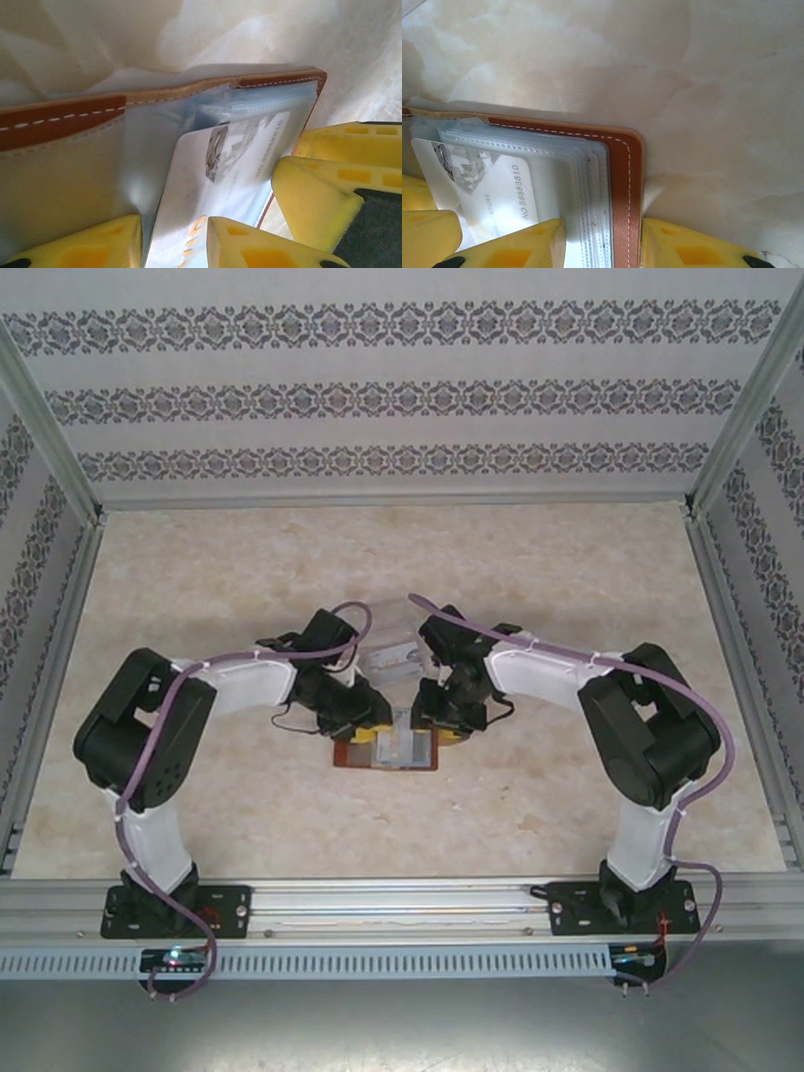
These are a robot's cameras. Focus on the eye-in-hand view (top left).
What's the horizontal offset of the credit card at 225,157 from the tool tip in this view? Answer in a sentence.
The left/right gap between the gripper fingers and the credit card at 225,157 measures 16 millimetres right.

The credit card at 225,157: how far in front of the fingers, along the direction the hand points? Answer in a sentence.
In the gripper's forward direction, the gap from the tips to the credit card at 225,157 measures 11 millimetres.

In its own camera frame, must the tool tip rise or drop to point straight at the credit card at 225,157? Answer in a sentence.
In the gripper's camera frame, the direction toward the credit card at 225,157 is up.

